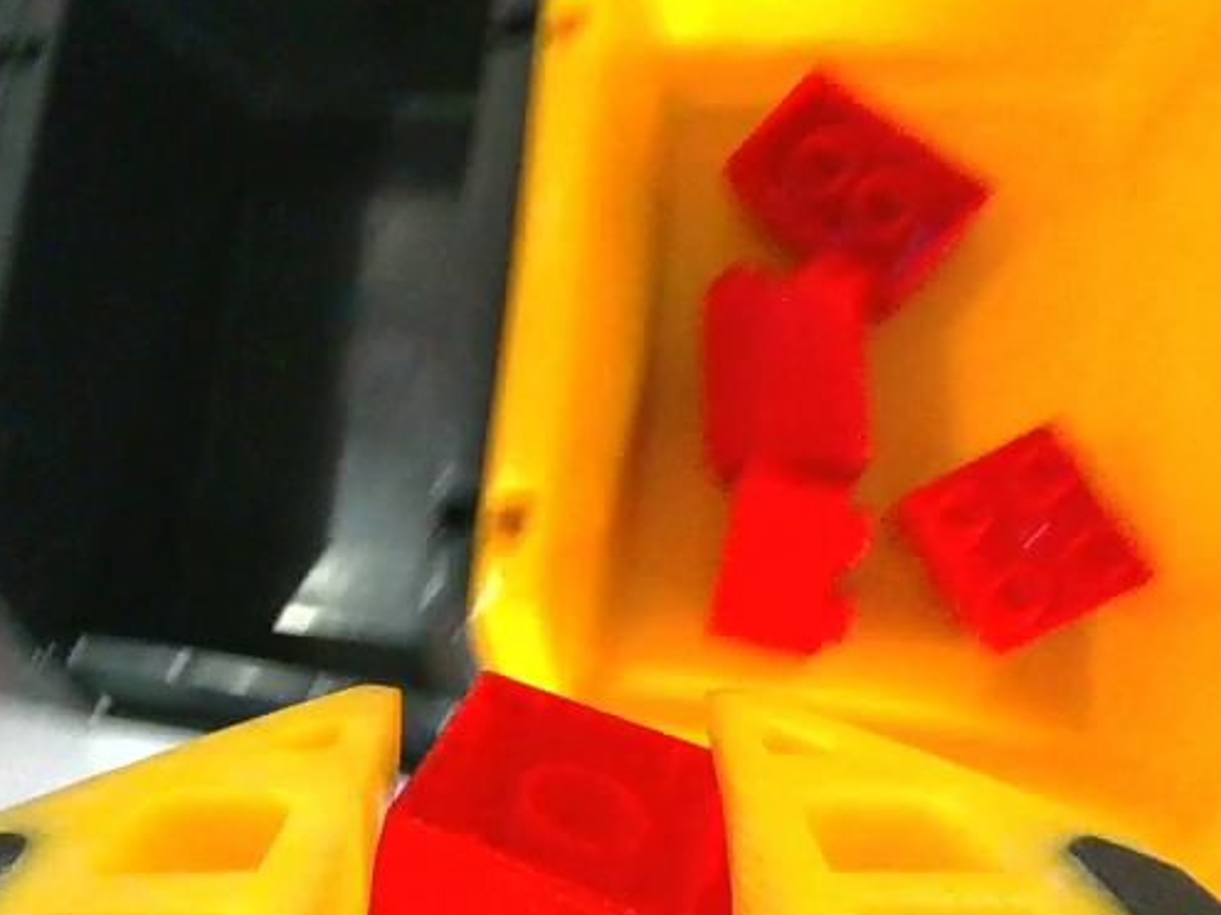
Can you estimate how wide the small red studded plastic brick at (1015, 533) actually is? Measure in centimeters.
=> 3.1 cm
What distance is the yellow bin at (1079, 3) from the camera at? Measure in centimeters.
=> 19.0 cm
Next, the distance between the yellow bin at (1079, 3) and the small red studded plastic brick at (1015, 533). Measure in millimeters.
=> 106 mm
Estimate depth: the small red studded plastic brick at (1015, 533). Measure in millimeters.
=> 170 mm
